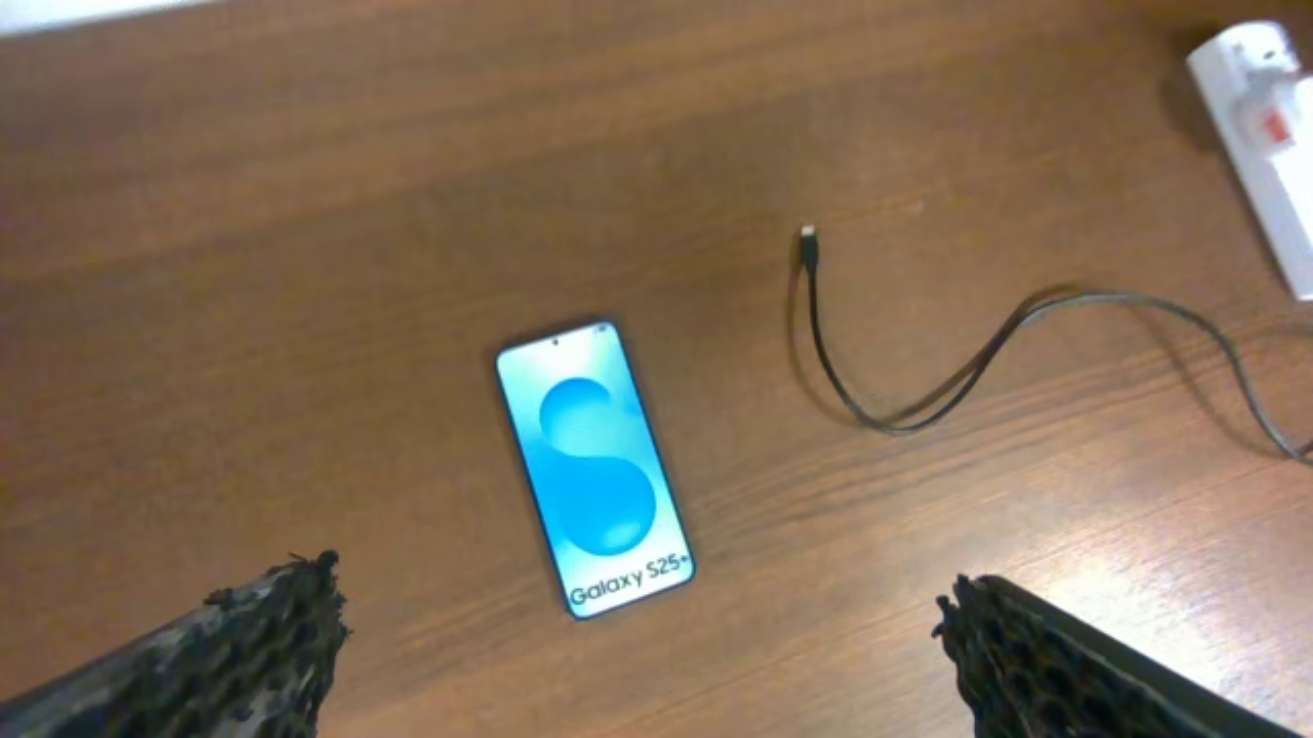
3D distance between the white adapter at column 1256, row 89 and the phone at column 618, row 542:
55.5 centimetres.
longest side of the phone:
15.7 centimetres.
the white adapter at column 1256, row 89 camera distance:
47.8 centimetres.
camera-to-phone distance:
37.6 centimetres.
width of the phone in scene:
7.3 centimetres.
